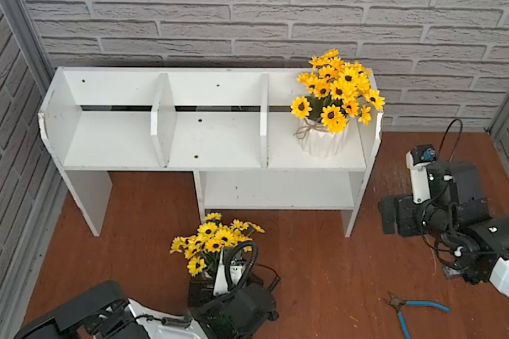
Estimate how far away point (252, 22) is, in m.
1.037
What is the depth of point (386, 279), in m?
0.955
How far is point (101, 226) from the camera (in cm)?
102.7
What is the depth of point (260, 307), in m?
0.697
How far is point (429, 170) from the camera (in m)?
0.635
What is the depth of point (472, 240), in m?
0.570
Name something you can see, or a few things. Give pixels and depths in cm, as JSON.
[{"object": "blue handled pliers", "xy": [398, 305], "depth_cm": 91.7}]
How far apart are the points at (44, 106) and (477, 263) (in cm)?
70.8
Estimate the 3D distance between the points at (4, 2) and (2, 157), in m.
0.328
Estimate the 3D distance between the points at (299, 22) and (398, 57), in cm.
26.6
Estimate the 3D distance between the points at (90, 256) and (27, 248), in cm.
18.0
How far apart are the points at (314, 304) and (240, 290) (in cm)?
18.9
